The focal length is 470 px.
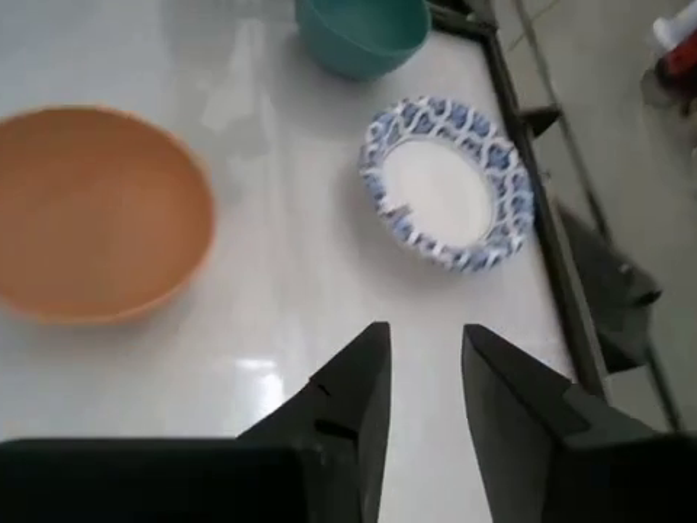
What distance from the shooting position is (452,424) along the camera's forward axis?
40.8cm

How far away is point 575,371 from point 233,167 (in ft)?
1.333

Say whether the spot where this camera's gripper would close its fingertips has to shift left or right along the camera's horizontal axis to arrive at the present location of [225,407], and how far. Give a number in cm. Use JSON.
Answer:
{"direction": "left", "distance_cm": 10.7}

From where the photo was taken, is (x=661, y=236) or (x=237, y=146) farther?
(x=661, y=236)

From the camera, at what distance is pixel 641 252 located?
6.152 feet

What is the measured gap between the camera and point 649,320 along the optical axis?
0.985 m

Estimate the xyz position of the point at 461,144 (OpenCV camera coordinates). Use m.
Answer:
(0.127, -0.131, 0.519)

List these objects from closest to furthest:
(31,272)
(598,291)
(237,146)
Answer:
(31,272) < (237,146) < (598,291)

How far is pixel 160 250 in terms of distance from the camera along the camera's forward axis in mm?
360

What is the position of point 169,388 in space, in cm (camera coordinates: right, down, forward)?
(-12.6, 9.0, 34.1)

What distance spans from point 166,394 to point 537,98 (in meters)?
2.102

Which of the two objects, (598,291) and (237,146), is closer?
(237,146)

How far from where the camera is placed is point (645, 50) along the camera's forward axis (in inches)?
99.04

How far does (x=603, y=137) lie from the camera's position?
2079 mm

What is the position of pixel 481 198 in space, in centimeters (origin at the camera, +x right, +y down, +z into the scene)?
(15.0, -7.1, 51.9)

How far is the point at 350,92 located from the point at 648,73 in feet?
8.709

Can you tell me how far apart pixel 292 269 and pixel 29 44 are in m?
0.285

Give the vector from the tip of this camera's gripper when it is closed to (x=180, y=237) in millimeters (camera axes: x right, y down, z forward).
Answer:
(-143, -37, 253)

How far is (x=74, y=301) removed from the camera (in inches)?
12.58

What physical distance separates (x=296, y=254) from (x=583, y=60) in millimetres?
2421

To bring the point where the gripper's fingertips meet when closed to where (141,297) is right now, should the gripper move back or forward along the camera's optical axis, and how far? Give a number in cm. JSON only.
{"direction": "forward", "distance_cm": 22.8}

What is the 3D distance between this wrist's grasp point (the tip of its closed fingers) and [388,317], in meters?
0.321

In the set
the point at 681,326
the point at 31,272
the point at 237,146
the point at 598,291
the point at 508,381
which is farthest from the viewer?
the point at 681,326

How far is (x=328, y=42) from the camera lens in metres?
0.467

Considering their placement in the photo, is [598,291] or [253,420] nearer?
[253,420]

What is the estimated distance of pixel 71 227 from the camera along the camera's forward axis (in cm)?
34.7

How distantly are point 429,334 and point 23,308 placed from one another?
0.307 metres
